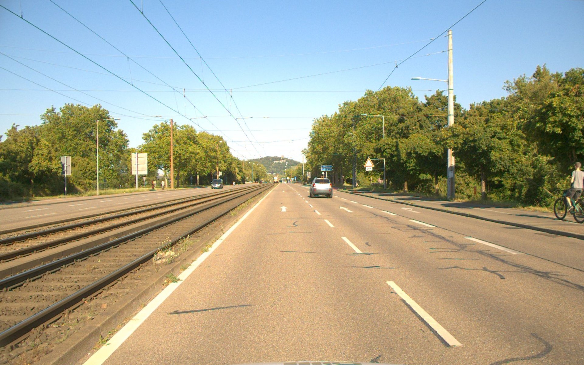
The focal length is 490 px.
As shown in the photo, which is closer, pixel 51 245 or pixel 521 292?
pixel 521 292

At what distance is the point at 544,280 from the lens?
24.9ft

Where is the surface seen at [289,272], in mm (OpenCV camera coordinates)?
(-128, 1472, 8133)

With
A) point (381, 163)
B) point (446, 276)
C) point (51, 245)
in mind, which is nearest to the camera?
point (446, 276)

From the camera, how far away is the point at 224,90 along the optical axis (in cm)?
3411

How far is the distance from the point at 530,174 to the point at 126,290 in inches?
1034

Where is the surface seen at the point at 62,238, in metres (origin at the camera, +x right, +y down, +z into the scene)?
(-7.02, 1.67, 14.69)

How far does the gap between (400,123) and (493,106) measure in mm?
14562

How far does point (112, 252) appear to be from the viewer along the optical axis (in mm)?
11480

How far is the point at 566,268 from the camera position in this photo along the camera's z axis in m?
8.77

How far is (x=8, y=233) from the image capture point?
14586mm

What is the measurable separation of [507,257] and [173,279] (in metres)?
6.49

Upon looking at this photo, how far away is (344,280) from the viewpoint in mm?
7557

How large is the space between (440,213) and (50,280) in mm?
18551

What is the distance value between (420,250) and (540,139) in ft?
45.7

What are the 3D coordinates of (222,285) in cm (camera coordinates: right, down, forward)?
(-109, 147, 717)

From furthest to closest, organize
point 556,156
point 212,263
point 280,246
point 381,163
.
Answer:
point 381,163 > point 556,156 > point 280,246 > point 212,263

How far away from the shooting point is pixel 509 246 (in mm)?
11628

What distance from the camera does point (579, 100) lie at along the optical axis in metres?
17.9

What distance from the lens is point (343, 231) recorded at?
14720 mm

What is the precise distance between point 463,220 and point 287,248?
10.6 metres

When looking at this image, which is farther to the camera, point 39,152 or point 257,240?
point 39,152

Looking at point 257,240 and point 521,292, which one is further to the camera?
point 257,240
